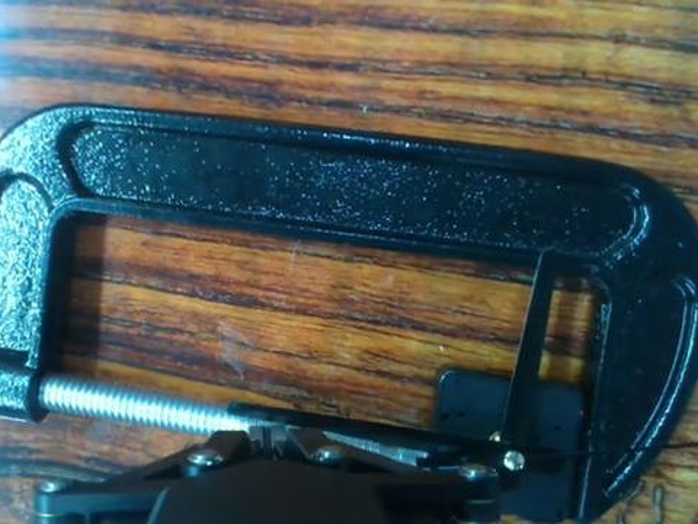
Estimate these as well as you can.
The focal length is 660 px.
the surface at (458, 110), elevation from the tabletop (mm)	0
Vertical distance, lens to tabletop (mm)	276
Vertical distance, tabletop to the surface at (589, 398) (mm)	17
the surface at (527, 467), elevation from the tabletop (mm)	27
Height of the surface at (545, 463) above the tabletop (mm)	25
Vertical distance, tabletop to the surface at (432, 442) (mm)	26
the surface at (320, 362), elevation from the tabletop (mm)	0
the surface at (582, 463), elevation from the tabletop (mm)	22
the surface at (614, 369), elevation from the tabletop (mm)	16
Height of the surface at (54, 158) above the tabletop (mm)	15
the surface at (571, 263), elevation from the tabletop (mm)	16
